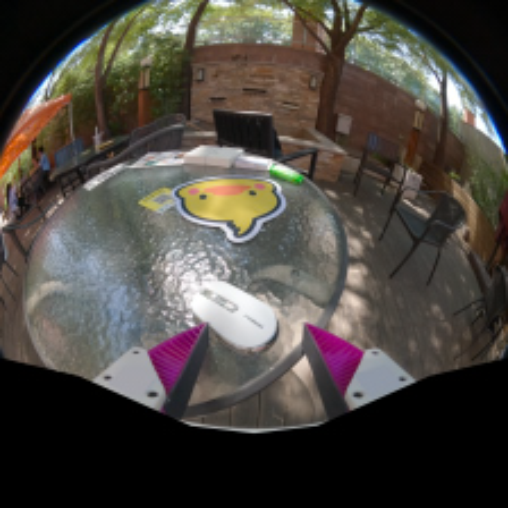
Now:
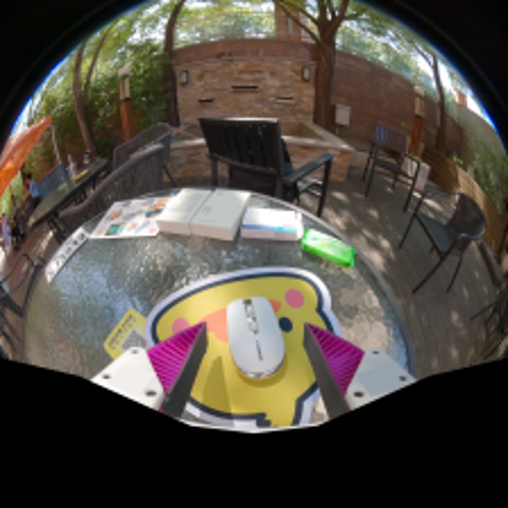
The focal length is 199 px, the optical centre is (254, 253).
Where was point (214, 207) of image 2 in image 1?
[220, 152]
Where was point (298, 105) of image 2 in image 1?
[302, 111]
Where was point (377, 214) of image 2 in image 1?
[362, 211]
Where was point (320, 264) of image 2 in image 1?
[279, 179]
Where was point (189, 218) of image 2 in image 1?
[205, 155]
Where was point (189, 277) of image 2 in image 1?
[202, 177]
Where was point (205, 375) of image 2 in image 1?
[203, 206]
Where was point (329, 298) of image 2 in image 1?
[281, 190]
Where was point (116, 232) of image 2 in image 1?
[153, 164]
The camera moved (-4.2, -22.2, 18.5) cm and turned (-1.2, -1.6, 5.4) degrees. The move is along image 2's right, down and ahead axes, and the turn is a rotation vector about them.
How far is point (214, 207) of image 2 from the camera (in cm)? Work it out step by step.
Match in image 1: (220, 152)
Lens distortion: too large to triangulate
Depth by eye ≈ 35.7 cm
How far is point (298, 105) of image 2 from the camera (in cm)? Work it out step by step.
Match in image 1: (302, 111)
Lens distortion: too large to triangulate
Depth by eye ≈ 286.8 cm
